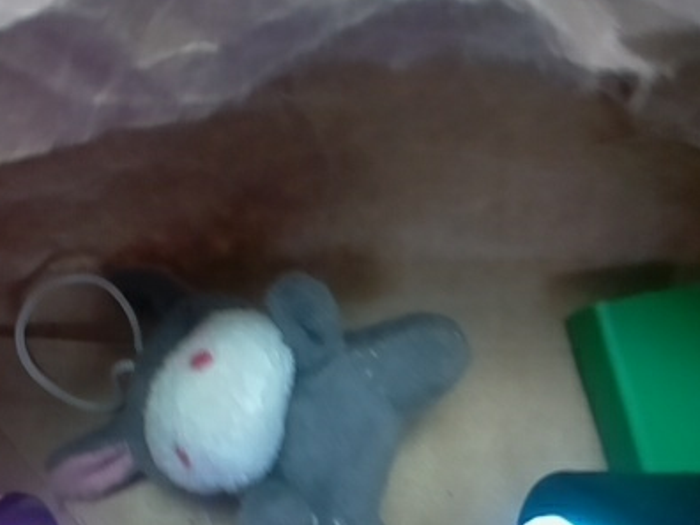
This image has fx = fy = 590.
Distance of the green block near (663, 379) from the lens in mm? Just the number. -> 132
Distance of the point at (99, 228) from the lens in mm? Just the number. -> 123
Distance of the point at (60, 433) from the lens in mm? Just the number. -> 122
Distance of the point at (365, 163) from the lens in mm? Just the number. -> 129
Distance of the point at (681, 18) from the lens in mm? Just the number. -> 89
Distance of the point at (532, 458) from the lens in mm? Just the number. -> 138
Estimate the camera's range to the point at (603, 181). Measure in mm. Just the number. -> 136
